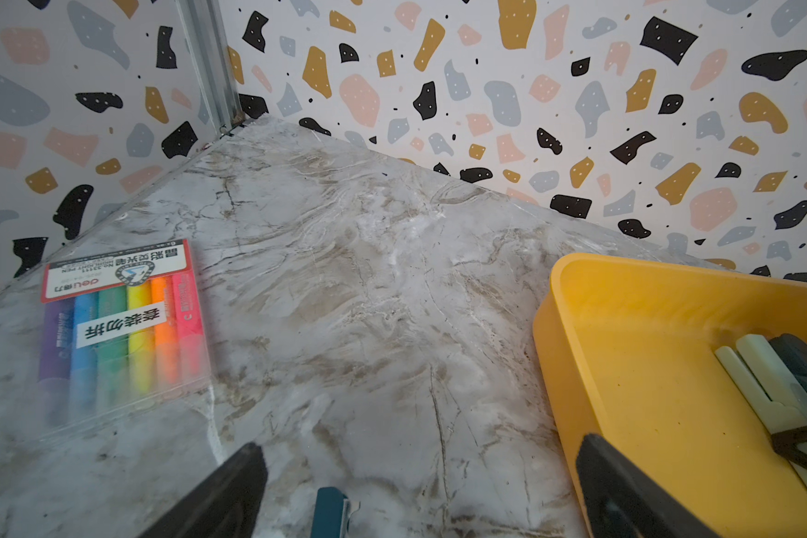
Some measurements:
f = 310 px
### How much does the wrist need to advance for the fingertips to be even with the dark teal pliers?
A) 17 millimetres
B) 34 millimetres
C) 141 millimetres
D) 70 millimetres
B

### how much left or right till im lined up with the rainbow highlighter packet
A) left 208 millimetres
B) right 208 millimetres
A

### How far does the hand have to reach forward to get level with the rainbow highlighter packet?
A) 123 millimetres
B) 63 millimetres
A

### For alignment with the dark teal pliers, what lateral step should the arm take?
A) left 46 millimetres
B) right 46 millimetres
A

